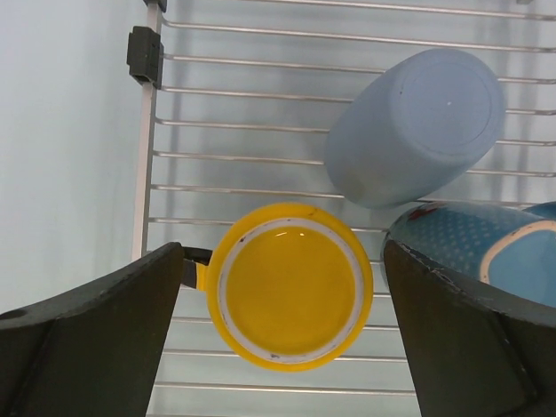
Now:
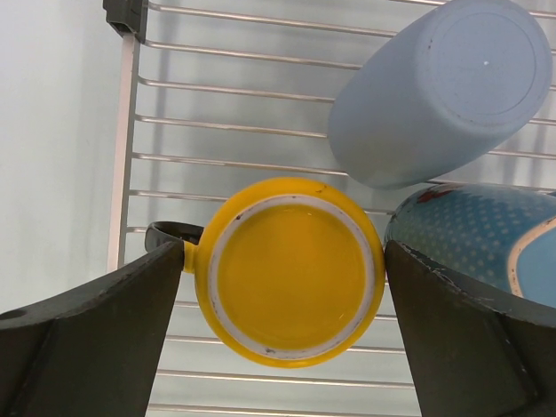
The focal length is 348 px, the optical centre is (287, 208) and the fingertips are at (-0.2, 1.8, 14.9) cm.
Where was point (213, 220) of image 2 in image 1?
[221, 243]
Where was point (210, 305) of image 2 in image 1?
[221, 317]
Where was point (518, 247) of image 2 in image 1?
[488, 257]
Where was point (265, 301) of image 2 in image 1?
[269, 309]
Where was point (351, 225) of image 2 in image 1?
[339, 242]
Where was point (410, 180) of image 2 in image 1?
[400, 200]
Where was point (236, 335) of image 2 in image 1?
[244, 343]
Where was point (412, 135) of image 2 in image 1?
[392, 164]
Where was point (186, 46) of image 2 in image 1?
[197, 89]
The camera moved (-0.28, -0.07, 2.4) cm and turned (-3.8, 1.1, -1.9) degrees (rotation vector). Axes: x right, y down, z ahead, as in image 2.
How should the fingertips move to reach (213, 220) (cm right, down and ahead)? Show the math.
Match in image 1: (221, 243)
Lens distortion: small
Corrected for the turn = (221, 243) rotated by (3.8, -1.1, 1.9) degrees = (214, 218)
Shift in y = 218 − 220 = -2 px, too small to triangulate
Depth by eye ≈ 14.4 cm
Right of the camera = (x − centre x) × depth / focal length = (213 − 287) × 14.4 / 348 = -3.1 cm
Down from the camera = (y − centre y) × depth / focal length = (220 − 208) × 14.4 / 348 = 0.5 cm
From the fingertips = (right, down, depth) − fingertips = (-3.1, 0.5, 14.4) − (-0.2, 1.8, 14.9) = (-2.9, -1.3, -0.5) cm
If I closed now, would that point be between the fingertips? maybe
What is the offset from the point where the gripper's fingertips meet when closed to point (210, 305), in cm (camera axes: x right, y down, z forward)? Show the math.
Match in image 1: (221, 317)
Lens distortion: small
Corrected for the turn = (221, 317) rotated by (3.8, -1.1, 1.9) degrees = (212, 290)
Shift in y = 290 − 305 = -15 px
Pixels from centre = 290 − 208 = 82 px
Depth = (focal length × move down − pixels from centre × move ahead) / shift = (348 × (-0.07) − 82 × 2.4) / (-15) = (-24.36 − 196.8) / (-15) = -221.16 / (-15) = 14.7 cm
Right of the camera = (x − centre x) × depth / focal length = (210 − 287) × 14.7 / 348 = -3.3 cm
Down from the camera = (y − centre y) × depth / focal length = (305 − 208) × 14.7 / 348 = 4.1 cm
From the fingertips = (right, down, depth) − fingertips = (-3.3, 4.1, 14.7) − (-0.2, 1.8, 14.9) = (-3.1, 2.3, -0.2) cm
If I closed now, would that point be between the fingertips? maybe
